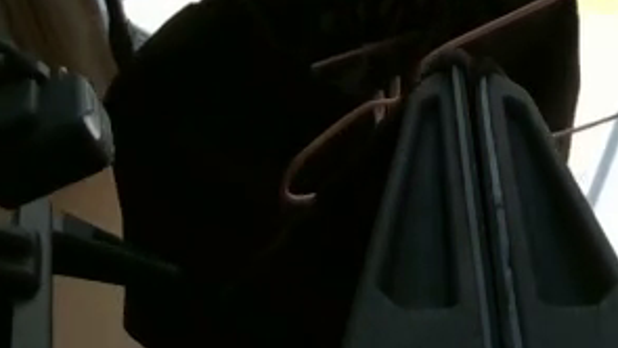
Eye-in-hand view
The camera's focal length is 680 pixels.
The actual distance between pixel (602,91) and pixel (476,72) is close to 1.25m.
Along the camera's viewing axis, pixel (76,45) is 1.77m out.
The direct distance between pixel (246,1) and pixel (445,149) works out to 0.43m.
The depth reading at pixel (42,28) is 1.74m.
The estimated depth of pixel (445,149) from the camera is 0.09m.
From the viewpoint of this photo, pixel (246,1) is 0.50m away.
